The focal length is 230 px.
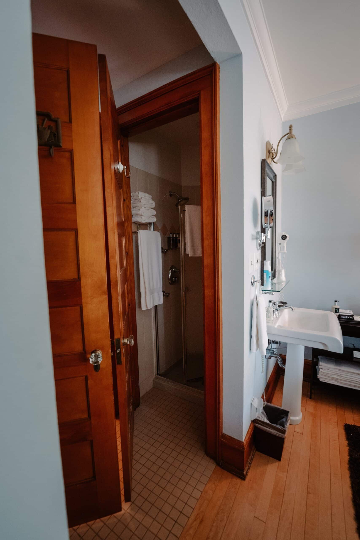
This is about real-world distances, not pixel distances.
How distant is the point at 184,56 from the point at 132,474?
257 cm

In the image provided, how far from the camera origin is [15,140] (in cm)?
24

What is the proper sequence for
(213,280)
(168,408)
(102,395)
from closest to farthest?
(102,395) < (213,280) < (168,408)

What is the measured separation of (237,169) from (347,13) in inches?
42.5

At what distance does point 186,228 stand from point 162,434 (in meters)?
1.74

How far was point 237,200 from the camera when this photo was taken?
127 cm

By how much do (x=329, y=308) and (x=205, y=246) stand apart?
5.52ft

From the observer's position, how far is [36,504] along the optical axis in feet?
0.90

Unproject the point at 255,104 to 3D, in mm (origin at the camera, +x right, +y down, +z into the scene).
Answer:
(468, -1033, 1426)

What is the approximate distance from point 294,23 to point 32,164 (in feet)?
6.22

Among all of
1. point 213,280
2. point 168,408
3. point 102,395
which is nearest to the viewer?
point 102,395

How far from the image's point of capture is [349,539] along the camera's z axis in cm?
107

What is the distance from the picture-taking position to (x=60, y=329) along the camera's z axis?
1.01 m

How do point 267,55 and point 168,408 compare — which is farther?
point 168,408

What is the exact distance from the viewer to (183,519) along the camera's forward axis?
1.17 m

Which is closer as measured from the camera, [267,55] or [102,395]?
[102,395]

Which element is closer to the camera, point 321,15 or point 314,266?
point 321,15

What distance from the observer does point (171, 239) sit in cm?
253

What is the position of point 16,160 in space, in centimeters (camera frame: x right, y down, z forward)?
(-17, -12, 24)

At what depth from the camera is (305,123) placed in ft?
7.37

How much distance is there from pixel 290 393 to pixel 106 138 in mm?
2093

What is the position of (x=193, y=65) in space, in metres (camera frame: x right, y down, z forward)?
(0.08, -1.20, 1.34)

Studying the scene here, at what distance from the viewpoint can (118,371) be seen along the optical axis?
3.62 ft
